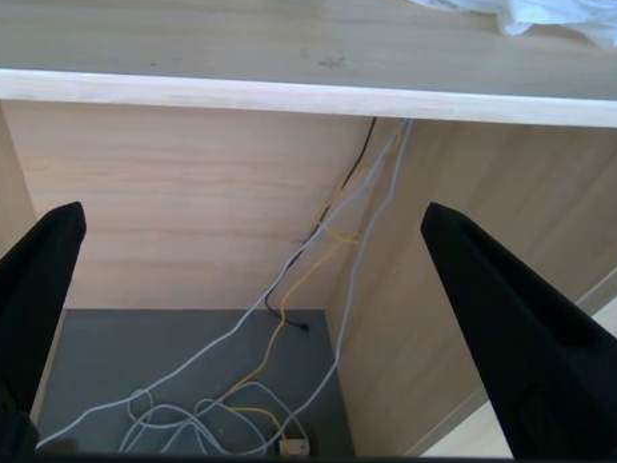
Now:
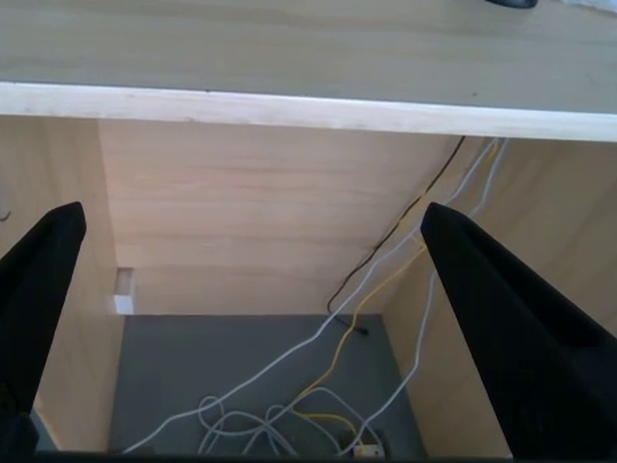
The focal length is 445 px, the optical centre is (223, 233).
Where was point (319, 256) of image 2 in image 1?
[249, 250]
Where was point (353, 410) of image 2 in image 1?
[283, 404]
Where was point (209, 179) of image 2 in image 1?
[123, 171]
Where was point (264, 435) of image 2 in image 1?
[190, 428]
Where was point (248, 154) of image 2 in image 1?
[157, 145]
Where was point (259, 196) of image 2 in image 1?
[176, 188]
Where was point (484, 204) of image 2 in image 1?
[393, 194]
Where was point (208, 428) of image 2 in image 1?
[134, 421]
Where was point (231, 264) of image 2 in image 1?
[161, 257]
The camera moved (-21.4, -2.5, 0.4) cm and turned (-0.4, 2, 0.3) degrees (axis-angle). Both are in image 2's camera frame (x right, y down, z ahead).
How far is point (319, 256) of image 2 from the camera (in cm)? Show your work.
Match in image 1: (249, 250)
Lens distortion: small
Corrected for the turn = (249, 250) rotated by (0.4, -2, -0.3) degrees = (234, 247)
Shift in x = 234 − 319 = -85 px
Pixels from centre = 234 − 223 = 11 px
Depth = (focal length × move right − pixels from centre × move ahead) / shift = (445 × (-21.4) − 11 × 0.4) / (-85) = (-9523 − 4.4) / (-85) = -9527.4 / (-85) = 112.1 cm
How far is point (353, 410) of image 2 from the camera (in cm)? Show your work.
Match in image 1: (283, 404)
Lens distortion: small
Corrected for the turn = (283, 404) rotated by (0.4, -2, -0.3) degrees = (268, 399)
Shift in x = 268 − 353 = -85 px
Pixels from centre = 268 − 223 = 45 px
Depth = (focal length × move right − pixels from centre × move ahead) / shift = (445 × (-21.4) − 45 × 0.4) / (-85) = (-9523 − 18) / (-85) = -9541 / (-85) = 112.2 cm
